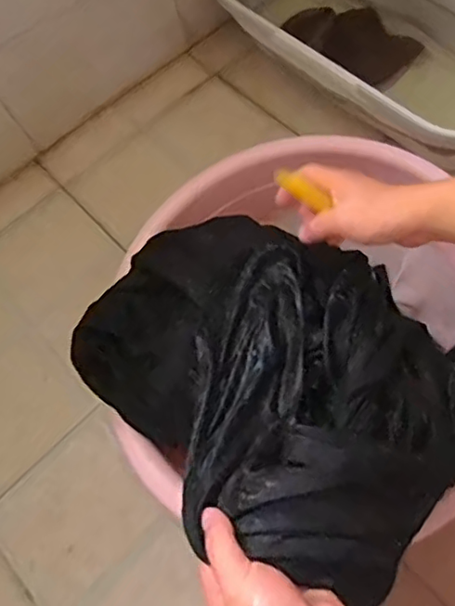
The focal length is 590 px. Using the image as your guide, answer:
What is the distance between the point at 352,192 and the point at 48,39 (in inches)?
23.18

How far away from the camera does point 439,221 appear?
43.4 centimetres

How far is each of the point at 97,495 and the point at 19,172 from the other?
0.49 m

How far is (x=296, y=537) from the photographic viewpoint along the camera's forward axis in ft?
1.42

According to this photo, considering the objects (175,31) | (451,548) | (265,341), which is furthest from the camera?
(175,31)

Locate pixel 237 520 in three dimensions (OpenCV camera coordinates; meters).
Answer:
(0.011, 0.139, 0.440)

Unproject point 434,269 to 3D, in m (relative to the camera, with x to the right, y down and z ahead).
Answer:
(0.240, -0.039, 0.666)

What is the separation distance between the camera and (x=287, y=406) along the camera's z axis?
1.625 ft

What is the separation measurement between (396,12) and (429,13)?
0.06 m

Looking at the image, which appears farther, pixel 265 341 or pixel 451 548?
pixel 451 548

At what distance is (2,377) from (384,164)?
0.53 meters

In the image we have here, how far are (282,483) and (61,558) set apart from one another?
36.1 cm

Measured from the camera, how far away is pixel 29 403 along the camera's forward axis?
0.80 m

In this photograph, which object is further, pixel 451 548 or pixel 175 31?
pixel 175 31

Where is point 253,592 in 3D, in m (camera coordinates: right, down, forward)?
(0.020, 0.164, 0.395)

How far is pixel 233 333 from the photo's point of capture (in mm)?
516

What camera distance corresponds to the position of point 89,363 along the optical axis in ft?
1.89

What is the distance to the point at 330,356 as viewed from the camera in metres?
0.51

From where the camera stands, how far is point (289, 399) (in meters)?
0.50

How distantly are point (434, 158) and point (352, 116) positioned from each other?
145mm

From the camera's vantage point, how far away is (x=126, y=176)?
923mm

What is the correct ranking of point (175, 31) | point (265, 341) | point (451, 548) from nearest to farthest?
point (265, 341), point (451, 548), point (175, 31)
